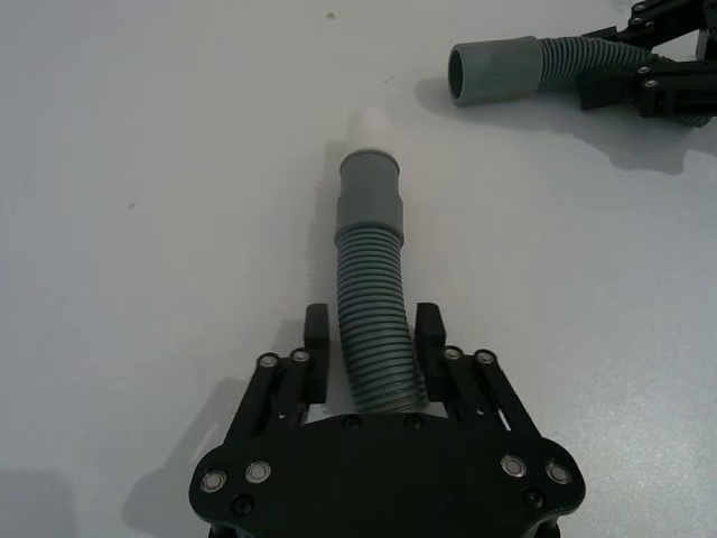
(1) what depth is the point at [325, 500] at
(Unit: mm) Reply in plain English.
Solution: Depth: 86 mm.
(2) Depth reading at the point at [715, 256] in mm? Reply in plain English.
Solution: Roughly 199 mm.
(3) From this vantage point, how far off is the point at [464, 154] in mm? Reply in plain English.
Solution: 202 mm or so.
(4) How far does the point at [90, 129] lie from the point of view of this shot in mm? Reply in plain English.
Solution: Around 170 mm.
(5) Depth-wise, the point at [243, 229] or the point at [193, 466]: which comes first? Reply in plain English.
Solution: Should be the point at [193, 466].
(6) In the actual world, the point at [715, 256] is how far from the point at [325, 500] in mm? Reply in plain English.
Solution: Around 210 mm.
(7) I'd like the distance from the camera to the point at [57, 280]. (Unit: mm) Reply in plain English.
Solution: About 139 mm.
